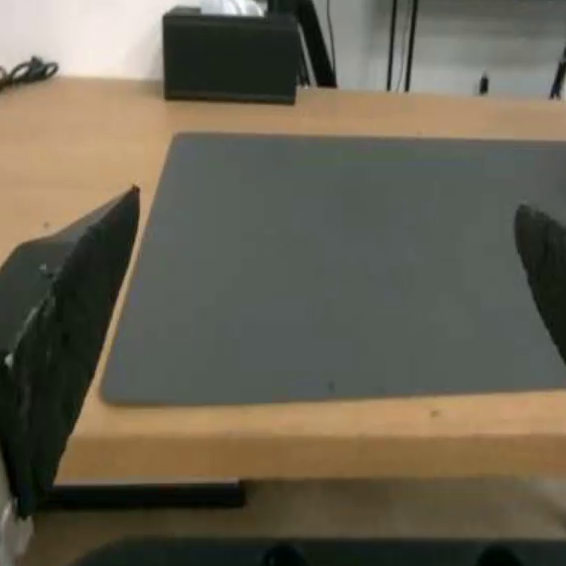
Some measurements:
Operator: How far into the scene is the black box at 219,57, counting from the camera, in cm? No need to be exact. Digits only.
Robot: 72
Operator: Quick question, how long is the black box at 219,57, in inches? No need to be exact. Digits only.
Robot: 8
